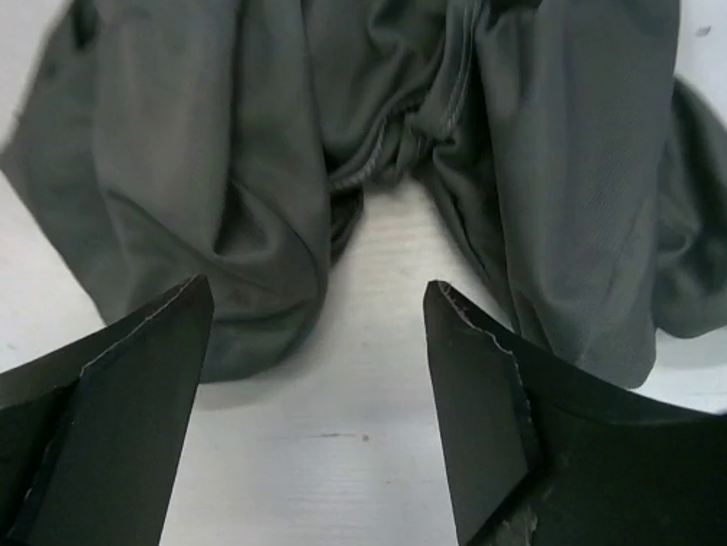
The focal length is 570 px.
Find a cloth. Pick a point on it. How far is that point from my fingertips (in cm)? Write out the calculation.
Where the fingertips would meet: at (316, 294), depth ≈ 14.9 cm
Cloth: at (329, 35), depth ≈ 19.5 cm
Ahead = object depth - fingertip depth = 19.5 - 14.9 = 4.6 cm
Right of the fingertips ≈ 0.2 cm
Down from the fingertips ≈ -8.4 cm
Distance = √(ahead² + right² + down²) = √(4.6² + 0.2² + (-8.4)²) = 9.6 cm
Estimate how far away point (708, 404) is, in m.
0.20
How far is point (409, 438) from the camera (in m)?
0.21
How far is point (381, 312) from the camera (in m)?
0.22
